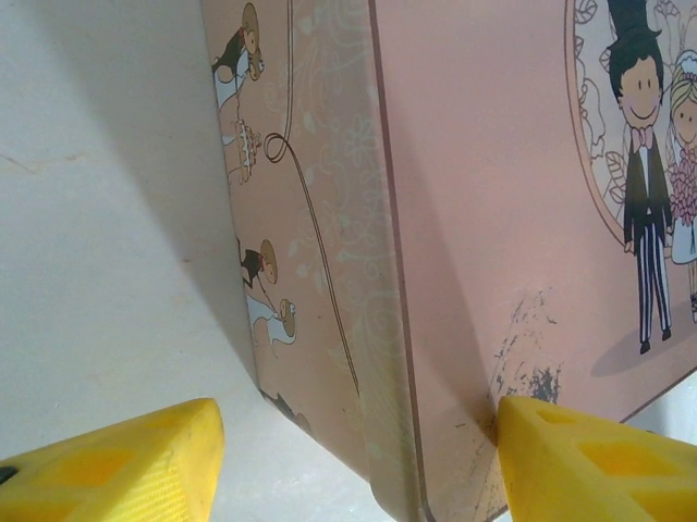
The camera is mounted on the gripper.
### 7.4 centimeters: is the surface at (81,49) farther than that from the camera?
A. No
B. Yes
B

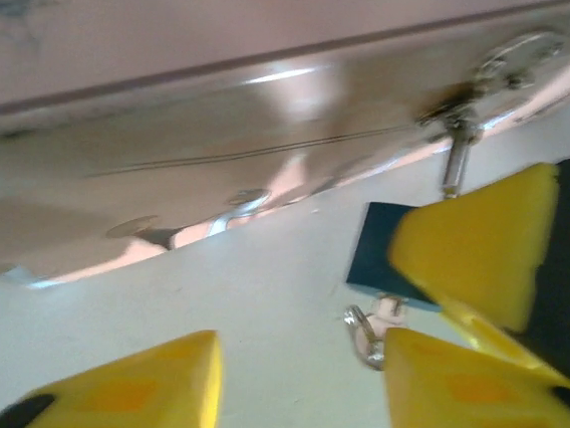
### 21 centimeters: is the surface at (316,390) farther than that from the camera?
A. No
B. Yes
A

